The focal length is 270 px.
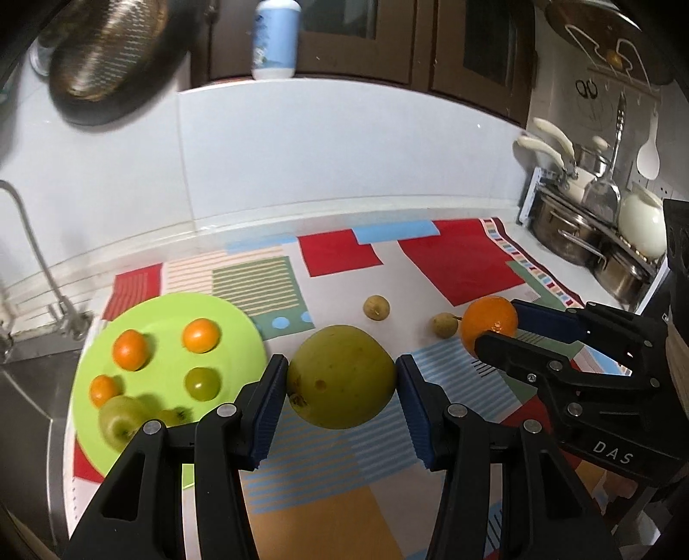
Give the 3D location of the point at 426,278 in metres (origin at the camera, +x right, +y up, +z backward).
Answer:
(0.117, 0.019, -0.351)

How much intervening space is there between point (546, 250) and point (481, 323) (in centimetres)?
54.3

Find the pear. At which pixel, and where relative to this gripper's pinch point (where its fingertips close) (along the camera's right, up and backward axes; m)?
(341, 376), offset (0.000, 0.002, 0.031)

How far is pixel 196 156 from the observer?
0.904 ft

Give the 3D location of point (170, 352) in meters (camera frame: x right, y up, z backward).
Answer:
(-0.174, -0.061, -0.224)

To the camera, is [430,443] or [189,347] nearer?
[430,443]

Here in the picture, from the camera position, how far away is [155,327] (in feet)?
0.792

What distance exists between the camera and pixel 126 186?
0.251 meters

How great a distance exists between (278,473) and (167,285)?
0.276 metres

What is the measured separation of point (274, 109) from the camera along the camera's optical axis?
0.276m

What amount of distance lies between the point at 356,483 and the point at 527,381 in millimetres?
136

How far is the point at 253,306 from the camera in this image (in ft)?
0.954

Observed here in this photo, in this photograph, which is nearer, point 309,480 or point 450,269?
point 309,480

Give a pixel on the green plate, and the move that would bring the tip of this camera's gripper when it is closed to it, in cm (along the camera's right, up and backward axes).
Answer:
(241,328), offset (-9.6, 0.0, -11.2)

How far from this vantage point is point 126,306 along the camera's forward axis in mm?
263

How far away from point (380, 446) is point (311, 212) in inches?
13.01

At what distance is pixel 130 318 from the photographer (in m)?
0.236

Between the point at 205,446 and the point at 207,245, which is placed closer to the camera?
the point at 205,446

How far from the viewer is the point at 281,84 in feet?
0.835
